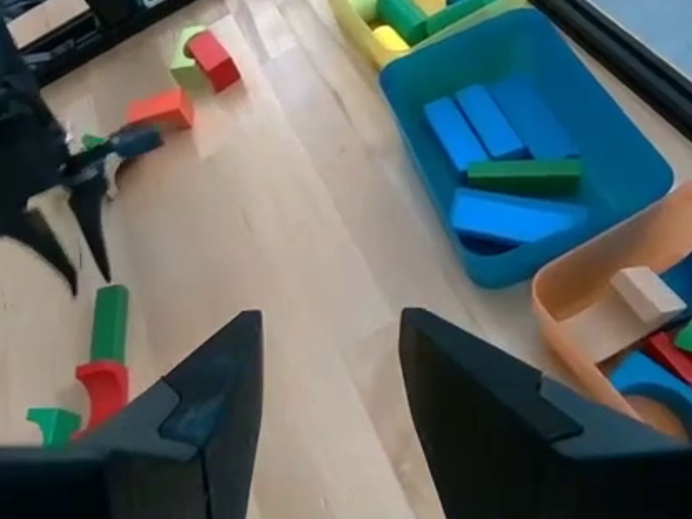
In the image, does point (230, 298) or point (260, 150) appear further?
point (260, 150)

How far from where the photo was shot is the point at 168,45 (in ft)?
1.995

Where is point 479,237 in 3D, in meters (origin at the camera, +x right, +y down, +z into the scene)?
(0.090, -0.016, 0.384)

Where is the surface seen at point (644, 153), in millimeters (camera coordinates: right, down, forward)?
(175, -63, 342)

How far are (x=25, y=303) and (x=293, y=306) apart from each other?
0.886 ft

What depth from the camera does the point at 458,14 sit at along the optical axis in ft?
1.499

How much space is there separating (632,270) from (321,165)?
0.833ft

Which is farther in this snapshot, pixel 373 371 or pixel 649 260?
pixel 373 371

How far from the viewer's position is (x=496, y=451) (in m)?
0.074

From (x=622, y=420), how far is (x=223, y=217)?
1.424 feet

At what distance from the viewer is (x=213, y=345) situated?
8.6 centimetres

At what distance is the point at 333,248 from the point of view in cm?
43.5

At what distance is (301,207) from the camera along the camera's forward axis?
1.510 feet

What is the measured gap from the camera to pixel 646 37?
1.475 metres

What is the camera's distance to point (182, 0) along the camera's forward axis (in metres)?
0.631

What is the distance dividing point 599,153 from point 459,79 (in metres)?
0.126

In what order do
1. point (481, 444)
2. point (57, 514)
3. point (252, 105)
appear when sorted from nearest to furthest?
1. point (57, 514)
2. point (481, 444)
3. point (252, 105)

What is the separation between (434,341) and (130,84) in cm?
60.6

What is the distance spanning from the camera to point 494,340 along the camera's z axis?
375 millimetres

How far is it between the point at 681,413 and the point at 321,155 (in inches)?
12.34

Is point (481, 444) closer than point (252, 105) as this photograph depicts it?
Yes

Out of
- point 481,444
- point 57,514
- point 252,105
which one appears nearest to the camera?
point 57,514

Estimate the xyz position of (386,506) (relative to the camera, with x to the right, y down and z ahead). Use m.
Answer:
(0.024, 0.152, 0.343)
